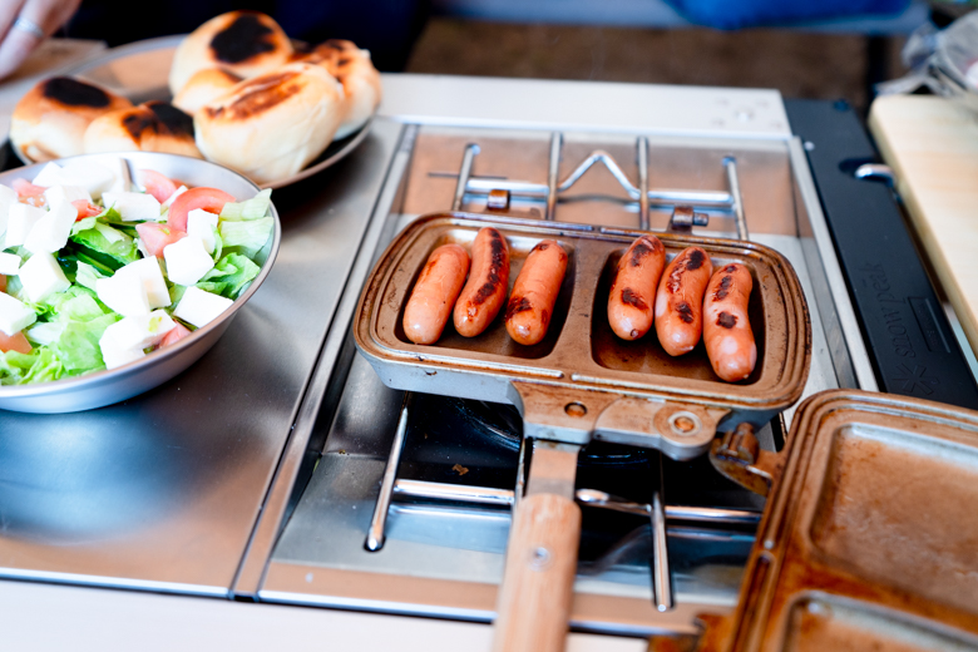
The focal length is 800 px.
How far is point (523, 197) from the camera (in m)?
0.55
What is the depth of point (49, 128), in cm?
51.5
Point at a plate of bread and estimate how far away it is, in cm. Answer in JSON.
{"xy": [211, 102], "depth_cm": 51.7}
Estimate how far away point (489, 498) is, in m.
0.37
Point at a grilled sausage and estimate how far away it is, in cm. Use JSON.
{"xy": [730, 324], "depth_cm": 37.6}
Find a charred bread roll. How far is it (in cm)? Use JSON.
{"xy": [272, 122], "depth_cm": 48.7}
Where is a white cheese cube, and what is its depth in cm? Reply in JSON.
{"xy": [139, 330], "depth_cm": 37.1}
